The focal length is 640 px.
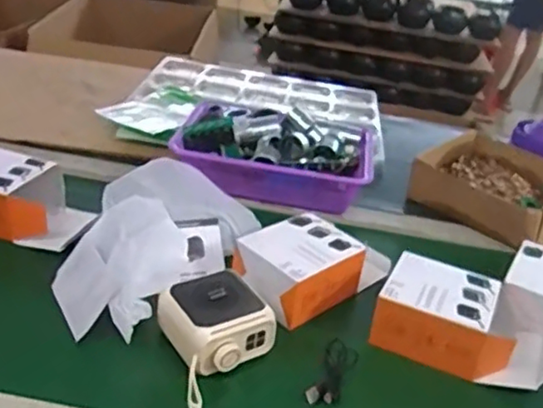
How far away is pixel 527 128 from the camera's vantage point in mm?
1140

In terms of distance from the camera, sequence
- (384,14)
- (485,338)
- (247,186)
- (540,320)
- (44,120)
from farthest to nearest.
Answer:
(384,14)
(44,120)
(247,186)
(540,320)
(485,338)

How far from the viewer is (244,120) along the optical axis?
901mm

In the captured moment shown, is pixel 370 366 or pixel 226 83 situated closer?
pixel 370 366

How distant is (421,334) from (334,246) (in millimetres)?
135

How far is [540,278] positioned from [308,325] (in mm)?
264

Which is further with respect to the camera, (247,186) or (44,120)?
(44,120)

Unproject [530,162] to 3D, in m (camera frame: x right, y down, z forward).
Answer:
(0.421, -0.067, 1.012)

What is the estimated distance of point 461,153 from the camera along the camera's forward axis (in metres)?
1.016

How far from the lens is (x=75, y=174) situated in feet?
2.876

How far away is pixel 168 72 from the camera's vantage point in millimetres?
1217

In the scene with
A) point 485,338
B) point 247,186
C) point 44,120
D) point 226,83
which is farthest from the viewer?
point 226,83

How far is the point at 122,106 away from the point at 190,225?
0.376 meters

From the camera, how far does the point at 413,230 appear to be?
2.891 ft

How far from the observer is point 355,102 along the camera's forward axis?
1286 millimetres

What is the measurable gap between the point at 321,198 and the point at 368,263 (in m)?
0.147

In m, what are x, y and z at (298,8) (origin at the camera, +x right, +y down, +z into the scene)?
(0.104, -0.737, 2.400)

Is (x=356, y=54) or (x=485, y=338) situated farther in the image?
(x=356, y=54)

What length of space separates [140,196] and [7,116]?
525 mm

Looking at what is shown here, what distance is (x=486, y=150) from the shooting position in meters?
1.060

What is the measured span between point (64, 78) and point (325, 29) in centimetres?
150.7

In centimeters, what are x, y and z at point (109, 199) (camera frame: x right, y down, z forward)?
(-19.4, -0.5, 77.5)

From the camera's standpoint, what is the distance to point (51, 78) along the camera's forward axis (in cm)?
117.3
